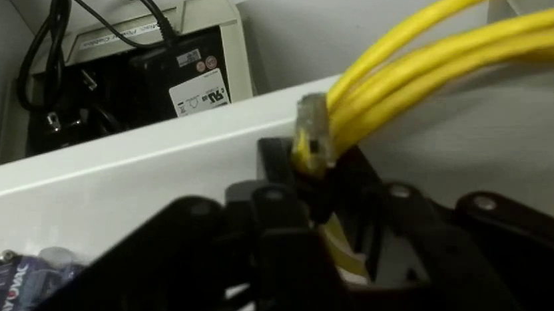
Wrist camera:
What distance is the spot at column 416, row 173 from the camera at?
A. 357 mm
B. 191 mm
B.
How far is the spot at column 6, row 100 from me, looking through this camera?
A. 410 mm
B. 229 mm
A.
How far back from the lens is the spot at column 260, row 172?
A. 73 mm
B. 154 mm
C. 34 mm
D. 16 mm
B.
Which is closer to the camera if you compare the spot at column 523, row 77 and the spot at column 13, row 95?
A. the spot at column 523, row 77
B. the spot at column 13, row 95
A.
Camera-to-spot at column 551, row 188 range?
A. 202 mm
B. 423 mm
A.
